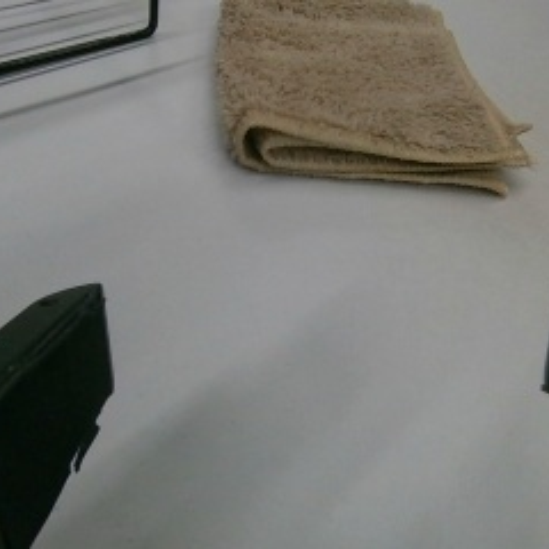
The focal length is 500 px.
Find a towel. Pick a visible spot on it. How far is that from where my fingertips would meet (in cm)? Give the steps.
Where the fingertips would meet: at (322, 303), depth ≈ 11.2 cm
Towel: at (364, 92), depth ≈ 21.3 cm
Ahead = object depth − fingertip depth = 21.3 − 11.2 = 10.1 cm
Right of the fingertips ≈ 2.8 cm
Down from the fingertips ≈ -8.5 cm
Total distance = √(ahead² + right² + down²) = √(10.1² + 2.8² + (-8.5)²) = 13.5 cm
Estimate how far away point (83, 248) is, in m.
0.160
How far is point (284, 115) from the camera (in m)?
0.187
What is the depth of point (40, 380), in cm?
6.8
